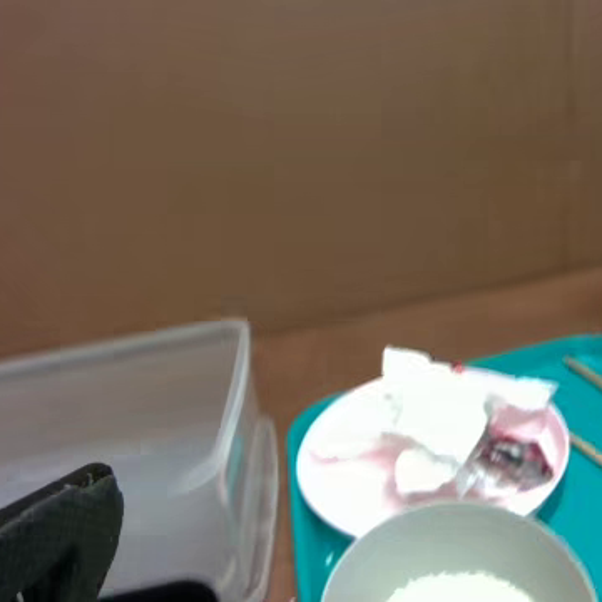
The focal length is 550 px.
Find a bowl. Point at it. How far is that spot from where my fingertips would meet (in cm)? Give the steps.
Where the fingertips would meet: at (377, 495), depth ≈ 9.5 cm
Bowl: at (450, 535), depth ≈ 28.4 cm
Forward = object depth − fingertip depth = 28.4 − 9.5 = 18.9 cm
Right of the fingertips ≈ 3.7 cm
Down from the fingertips ≈ 8.8 cm
Distance = √(forward² + right² + down²) = √(18.9² + 3.7² + 8.8²) = 21.2 cm
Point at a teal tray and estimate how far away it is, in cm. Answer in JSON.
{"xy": [591, 509], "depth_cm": 32.6}
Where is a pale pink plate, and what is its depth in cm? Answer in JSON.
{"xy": [345, 485], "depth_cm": 37.2}
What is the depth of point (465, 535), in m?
0.28
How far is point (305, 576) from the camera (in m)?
0.31
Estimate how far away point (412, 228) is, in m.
0.61
